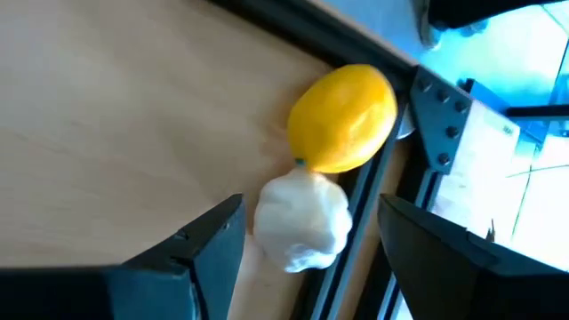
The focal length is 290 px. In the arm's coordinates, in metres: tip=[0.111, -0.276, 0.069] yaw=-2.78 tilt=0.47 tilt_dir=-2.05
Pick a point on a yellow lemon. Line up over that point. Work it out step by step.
Yellow lemon: pixel (342, 116)
Going straight down, the gripper lands at: (270, 187)
Error right in the picture ≈ 0.031 m
Error up in the picture ≈ 0.039 m
Picture right, in the arm's axes = (cos(yaw), sin(yaw)) = (cos(-2.78), sin(-2.78)) = (-0.935, -0.354)
Picture up, in the arm's axes = (-sin(yaw), cos(yaw)) = (0.354, -0.935)
Move = error right × picture right + error up × picture up = 0.031 × (-0.935, -0.354) + 0.039 × (0.354, -0.935) = (-0.015, -0.047) m
New position = tip + move = (0.111, -0.276) + (-0.015, -0.047) = (0.096, -0.323) m
Length of the move = √((-0.015)² + (-0.047)²) = 0.049 m
Lined up already (within 0.02 m)? 0.049 ≥ 0.02, so no
